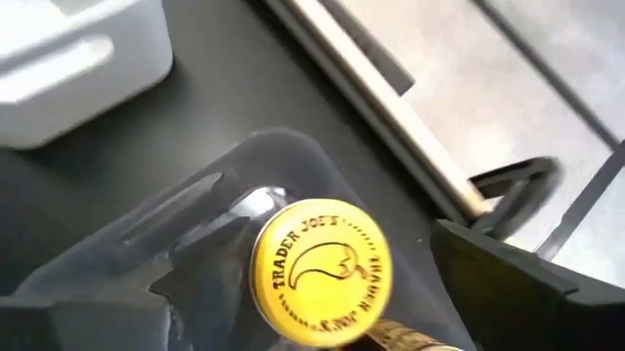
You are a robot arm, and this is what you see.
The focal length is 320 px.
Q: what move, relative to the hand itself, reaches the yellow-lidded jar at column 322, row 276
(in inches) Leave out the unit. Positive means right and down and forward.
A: (-0.4, 0.1, -0.8)
